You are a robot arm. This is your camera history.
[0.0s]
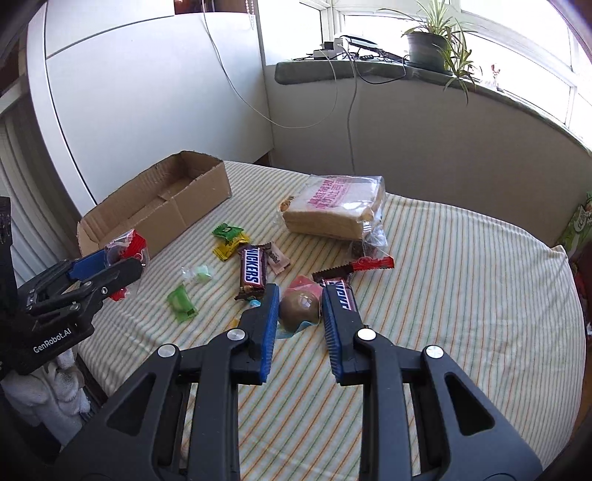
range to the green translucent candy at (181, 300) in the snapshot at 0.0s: 21.7 cm
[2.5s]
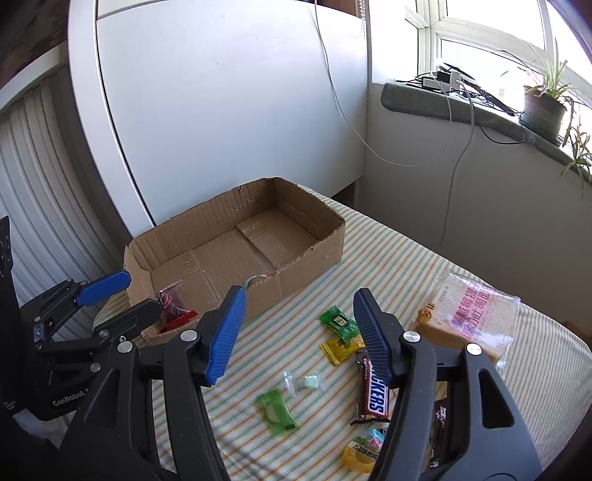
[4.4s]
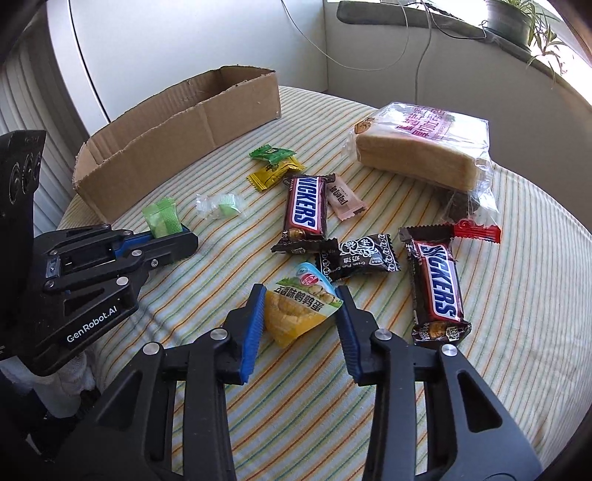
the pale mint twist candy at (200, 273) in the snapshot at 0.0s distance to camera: 23.5 cm
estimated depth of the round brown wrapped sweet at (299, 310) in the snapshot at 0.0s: 11.2 cm
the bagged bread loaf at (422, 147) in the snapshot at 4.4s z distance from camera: 13.4 cm
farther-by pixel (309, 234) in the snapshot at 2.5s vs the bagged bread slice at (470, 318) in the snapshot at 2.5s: 17.2 cm
